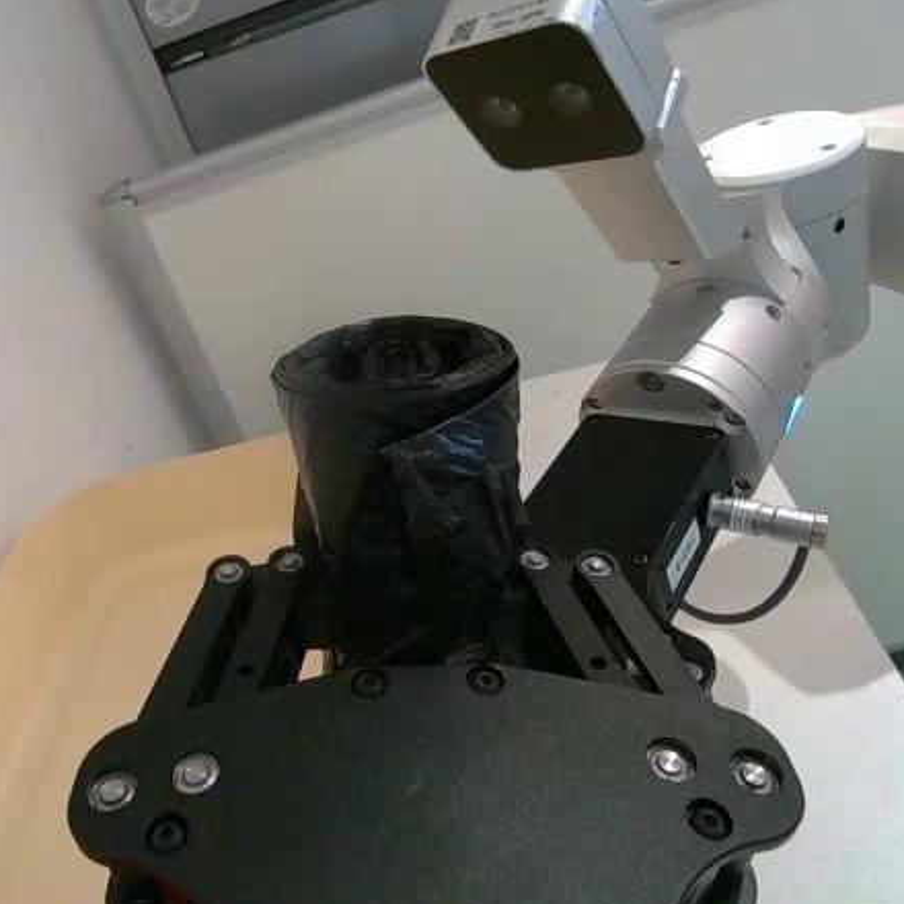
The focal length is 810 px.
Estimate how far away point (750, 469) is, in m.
0.240
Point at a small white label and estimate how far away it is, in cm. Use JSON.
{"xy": [171, 1], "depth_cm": 95.5}
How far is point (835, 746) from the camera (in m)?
0.359
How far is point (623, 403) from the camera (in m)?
0.256
